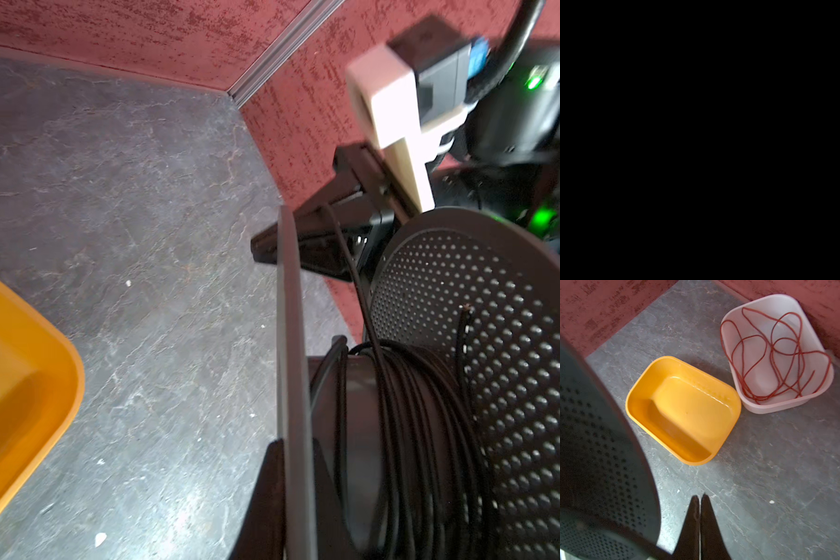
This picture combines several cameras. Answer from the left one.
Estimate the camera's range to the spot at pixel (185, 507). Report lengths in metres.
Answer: 0.359 metres
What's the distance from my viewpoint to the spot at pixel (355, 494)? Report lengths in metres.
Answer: 0.096 metres
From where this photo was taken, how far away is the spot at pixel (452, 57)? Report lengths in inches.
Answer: 4.9 inches
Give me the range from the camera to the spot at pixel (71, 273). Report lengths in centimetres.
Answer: 35.3 centimetres
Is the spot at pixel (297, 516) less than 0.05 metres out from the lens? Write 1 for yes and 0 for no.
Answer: 0
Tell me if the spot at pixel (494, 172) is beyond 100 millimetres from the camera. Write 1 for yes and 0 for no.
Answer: 1
